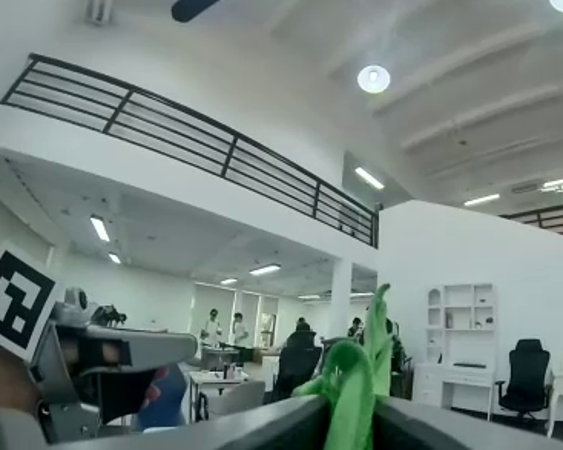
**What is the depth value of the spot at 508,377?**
Depth: 143.8 cm.

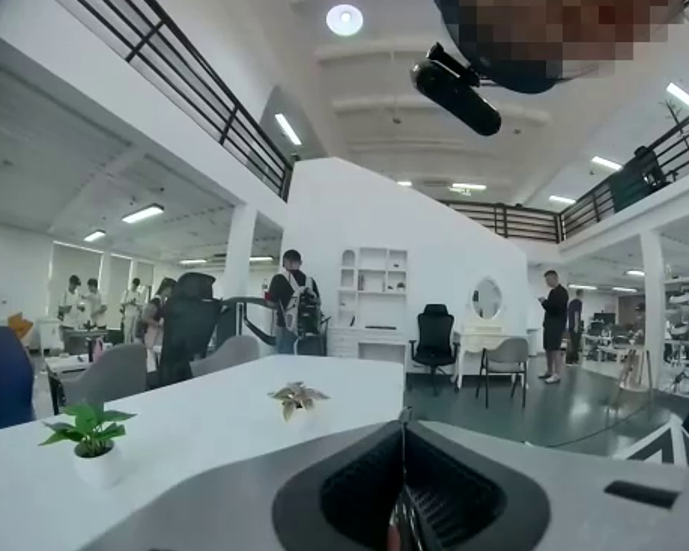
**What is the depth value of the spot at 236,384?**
Depth: 55.7 cm.

